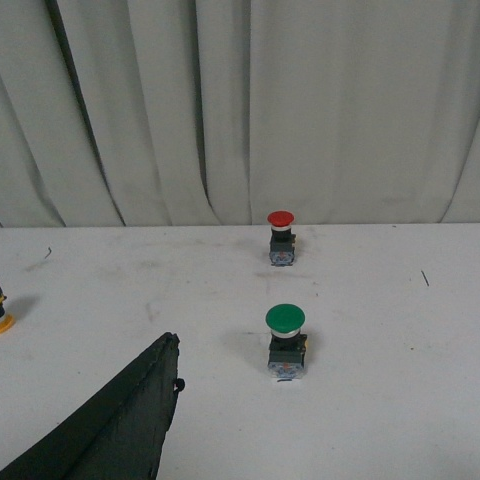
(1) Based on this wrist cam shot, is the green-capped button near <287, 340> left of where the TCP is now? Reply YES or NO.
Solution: YES
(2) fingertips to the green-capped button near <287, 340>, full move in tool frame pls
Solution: left 0.014 m, down 0.204 m and forward 0.213 m
